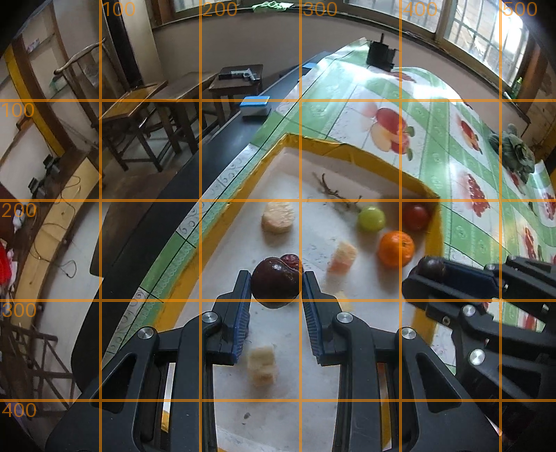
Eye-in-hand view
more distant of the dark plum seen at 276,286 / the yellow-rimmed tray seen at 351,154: the yellow-rimmed tray
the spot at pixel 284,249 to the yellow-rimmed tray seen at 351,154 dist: 4.6 inches
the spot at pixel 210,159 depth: 9.8 inches
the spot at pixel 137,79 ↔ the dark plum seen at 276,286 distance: 68.0 inches
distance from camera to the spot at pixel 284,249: 7.5 inches
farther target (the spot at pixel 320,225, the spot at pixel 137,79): the spot at pixel 137,79
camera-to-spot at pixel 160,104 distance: 36.0 inches
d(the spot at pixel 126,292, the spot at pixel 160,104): 45.6 inches
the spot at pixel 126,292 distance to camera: 6.8 inches
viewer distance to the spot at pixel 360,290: 6.9 inches
